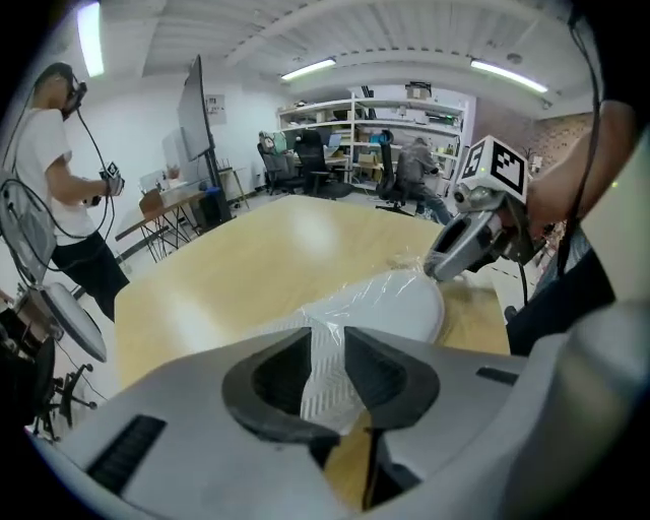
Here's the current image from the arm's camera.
How much distance separates the camera from point (317, 301)? No need to be exact. Tell me briefly.

7 inches.

Depth to point (311, 115), please. No need to be exact. Tell me briefly.

126 inches, roughly.

Point (270, 245) and point (457, 281): distance? No need to be exact. Tell me briefly.

Around 13 inches, point to point.

Checking: how far is point (325, 236) from point (317, 301)? No need to be exact. Tell me briefly.

I get 6 inches.

